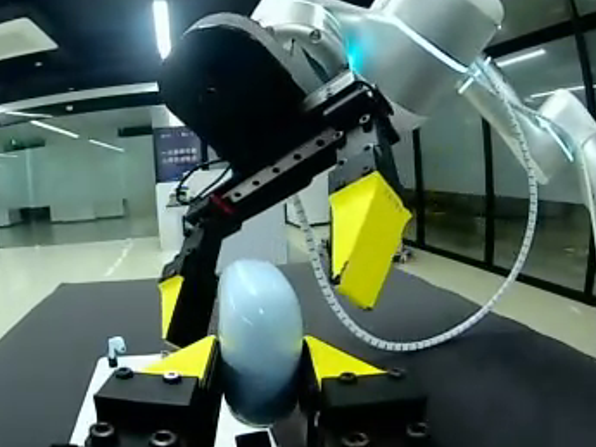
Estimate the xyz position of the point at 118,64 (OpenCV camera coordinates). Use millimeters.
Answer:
(-2271, -2018, 3914)

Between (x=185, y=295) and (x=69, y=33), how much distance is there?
13.267 ft

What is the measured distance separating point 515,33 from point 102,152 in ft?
16.278

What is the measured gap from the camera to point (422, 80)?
291 mm

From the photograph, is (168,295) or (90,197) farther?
(90,197)

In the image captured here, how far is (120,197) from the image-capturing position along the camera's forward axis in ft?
14.769

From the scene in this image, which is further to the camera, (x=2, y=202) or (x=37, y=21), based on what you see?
(x=2, y=202)

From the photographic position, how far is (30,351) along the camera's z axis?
13.99 inches

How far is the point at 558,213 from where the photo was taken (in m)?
2.097

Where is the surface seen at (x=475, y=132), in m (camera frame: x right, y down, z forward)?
(1.531, -0.757, 2.778)

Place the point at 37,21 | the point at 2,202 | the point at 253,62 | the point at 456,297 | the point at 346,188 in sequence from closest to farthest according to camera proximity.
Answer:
the point at 346,188 → the point at 253,62 → the point at 456,297 → the point at 37,21 → the point at 2,202

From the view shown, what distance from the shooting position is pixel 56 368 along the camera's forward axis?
32.6cm

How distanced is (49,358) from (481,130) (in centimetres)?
315.0

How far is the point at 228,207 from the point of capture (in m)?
0.200

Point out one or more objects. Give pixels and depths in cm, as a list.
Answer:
- case (258, 337): 9.9 cm

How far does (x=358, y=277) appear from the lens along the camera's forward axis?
0.107 metres

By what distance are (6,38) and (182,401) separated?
149.80 inches

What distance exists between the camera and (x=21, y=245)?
405.4 centimetres
